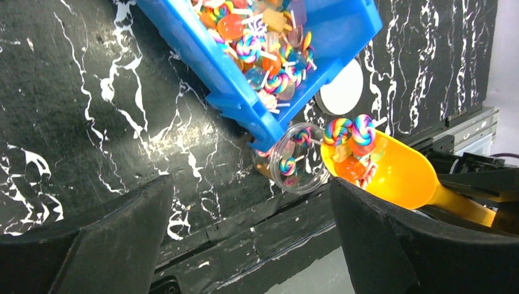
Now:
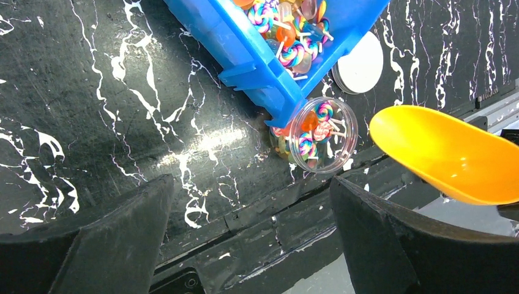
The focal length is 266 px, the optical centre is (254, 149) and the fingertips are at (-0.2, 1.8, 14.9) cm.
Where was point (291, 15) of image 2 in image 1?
[278, 42]
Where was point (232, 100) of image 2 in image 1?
[217, 120]
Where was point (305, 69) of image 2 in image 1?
[288, 96]
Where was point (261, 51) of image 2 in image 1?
[245, 94]
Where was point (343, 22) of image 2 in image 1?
[327, 50]
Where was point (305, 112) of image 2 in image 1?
[286, 137]
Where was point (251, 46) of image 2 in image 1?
[236, 89]
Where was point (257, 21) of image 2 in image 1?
[245, 52]
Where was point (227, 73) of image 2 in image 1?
[214, 100]
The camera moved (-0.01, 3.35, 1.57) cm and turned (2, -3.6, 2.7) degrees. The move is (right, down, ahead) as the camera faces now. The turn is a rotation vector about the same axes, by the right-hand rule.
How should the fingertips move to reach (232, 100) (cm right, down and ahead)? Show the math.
In image 1: (217, 120)
Lens distortion: small
Corrected for the turn = (217, 120) rotated by (-2, 3.6, -2.7) degrees = (233, 131)
Disparity in y = 131 − 100 = 31 px
Pixels from centre = 131 − 149 = -18 px
Depth = (focal length × move down − pixels from centre × move ahead) ÷ disparity = (266 × 3.35 − (-18) × 1.57) ÷ 31 = (891.1 − (-28.26)) ÷ 31 = 919.36 ÷ 31 = 29.7 cm
Right of the camera = (x − centre x) × depth ÷ focal length = (232 − 254) × 29.7 ÷ 266 = -2.5 cm
Down from the camera = (y − centre y) × depth ÷ focal length = (100 − 149) × 29.7 ÷ 266 = -5.5 cm
From the fingertips = (right, down, depth) − fingertips = (-2.5, -5.5, 29.7) − (-0.2, 1.8, 14.9) = (-2.3, -7.3, 14.8) cm
Would closing now pinch that exact spot? no
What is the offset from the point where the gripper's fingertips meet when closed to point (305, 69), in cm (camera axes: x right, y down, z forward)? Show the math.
In image 1: (288, 96)
Lens distortion: small
Corrected for the turn = (288, 96) rotated by (-2, 3.6, -2.7) degrees = (303, 103)
Disparity in y = 103 − 69 = 34 px
Pixels from centre = 103 − 149 = -46 px
Depth = (focal length × move down − pixels from centre × move ahead) ÷ disparity = (266 × 3.35 − (-46) × 1.57) ÷ 34 = (891.1 − (-72.22)) ÷ 34 = 963.32 ÷ 34 = 28.3 cm
Right of the camera = (x − centre x) × depth ÷ focal length = (305 − 254) × 28.3 ÷ 266 = 5.4 cm
Down from the camera = (y − centre y) × depth ÷ focal length = (69 − 149) × 28.3 ÷ 266 = -8.5 cm
From the fingertips = (right, down, depth) − fingertips = (5.4, -8.5, 28.3) − (-0.2, 1.8, 14.9) = (5.6, -10.3, 13.4) cm
Would closing now pinch that exact spot? no
